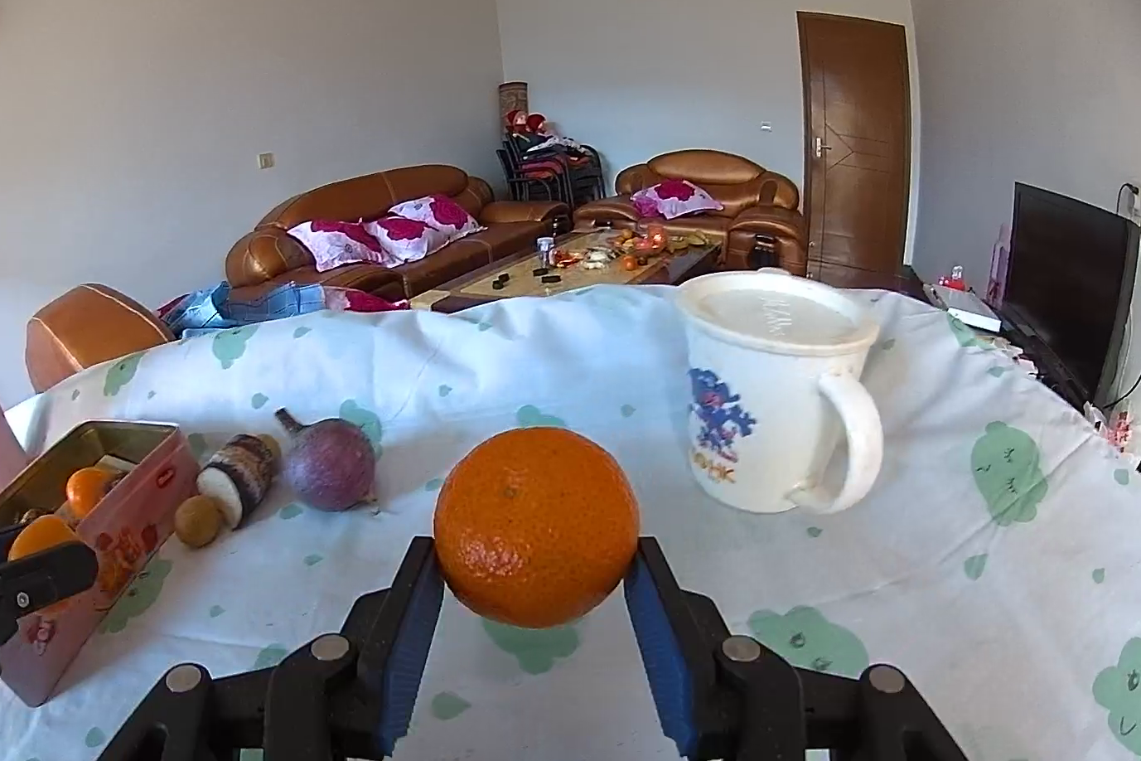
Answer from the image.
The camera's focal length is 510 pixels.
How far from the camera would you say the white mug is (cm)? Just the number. 17.8
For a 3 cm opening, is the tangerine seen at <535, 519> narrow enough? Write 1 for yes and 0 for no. 0
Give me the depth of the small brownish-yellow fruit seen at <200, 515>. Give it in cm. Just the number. 23.7
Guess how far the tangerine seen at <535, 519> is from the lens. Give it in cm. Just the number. 10.1
